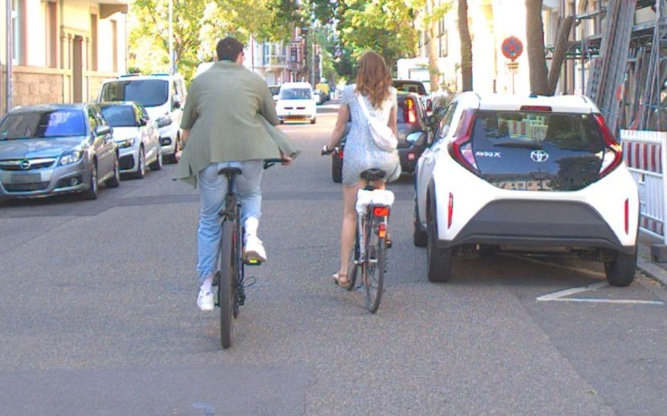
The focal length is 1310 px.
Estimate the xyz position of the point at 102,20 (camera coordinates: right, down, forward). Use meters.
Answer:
(-7.91, -6.14, 44.97)

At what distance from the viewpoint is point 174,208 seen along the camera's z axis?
60.2ft

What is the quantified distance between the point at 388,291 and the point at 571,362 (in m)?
2.13

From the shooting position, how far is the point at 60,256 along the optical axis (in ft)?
44.4

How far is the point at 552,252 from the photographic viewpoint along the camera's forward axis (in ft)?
35.0

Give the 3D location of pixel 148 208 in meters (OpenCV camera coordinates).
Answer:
(-2.60, 0.00, 18.67)

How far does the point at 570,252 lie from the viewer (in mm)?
10550

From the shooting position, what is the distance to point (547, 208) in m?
12.4

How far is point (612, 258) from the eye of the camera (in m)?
10.9

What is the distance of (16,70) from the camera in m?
33.1

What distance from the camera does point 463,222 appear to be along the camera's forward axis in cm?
1038

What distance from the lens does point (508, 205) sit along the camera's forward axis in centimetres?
1037

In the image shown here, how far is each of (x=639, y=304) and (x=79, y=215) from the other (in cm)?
998

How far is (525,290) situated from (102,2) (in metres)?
34.0

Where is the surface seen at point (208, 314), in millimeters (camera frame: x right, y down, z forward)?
(-777, 629, 8296)
